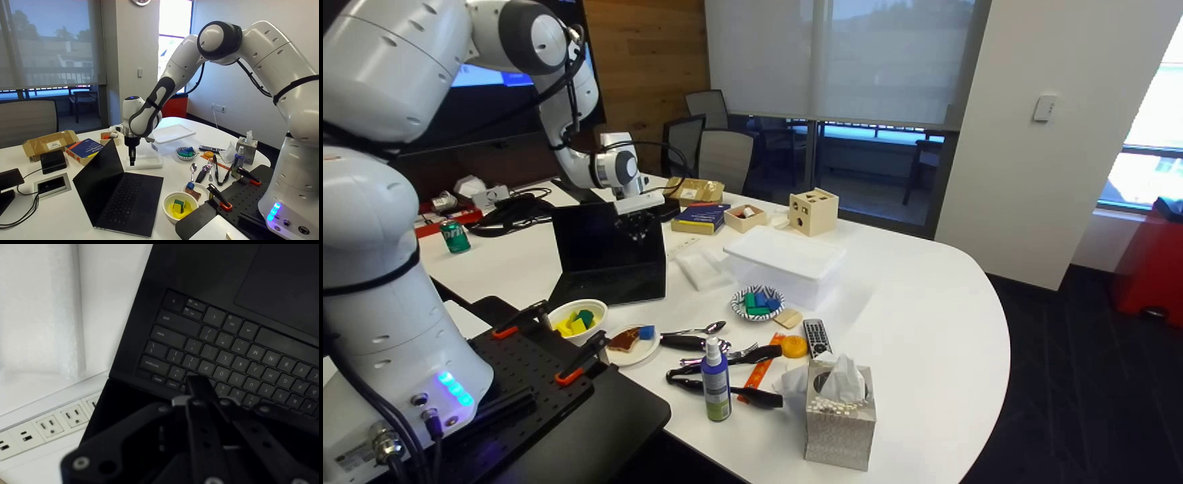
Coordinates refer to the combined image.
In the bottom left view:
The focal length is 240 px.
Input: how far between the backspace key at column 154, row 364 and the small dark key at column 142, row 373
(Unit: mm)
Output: 18 millimetres
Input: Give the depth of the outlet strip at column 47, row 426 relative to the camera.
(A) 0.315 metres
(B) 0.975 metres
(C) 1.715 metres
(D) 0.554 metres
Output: A
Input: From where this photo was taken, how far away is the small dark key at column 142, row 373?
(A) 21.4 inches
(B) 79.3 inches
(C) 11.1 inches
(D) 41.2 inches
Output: C
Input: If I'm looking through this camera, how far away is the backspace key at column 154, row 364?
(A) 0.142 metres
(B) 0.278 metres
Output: B
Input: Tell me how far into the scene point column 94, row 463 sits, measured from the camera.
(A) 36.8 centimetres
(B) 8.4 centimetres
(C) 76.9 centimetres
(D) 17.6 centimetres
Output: B
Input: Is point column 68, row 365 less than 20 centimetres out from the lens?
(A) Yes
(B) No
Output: B
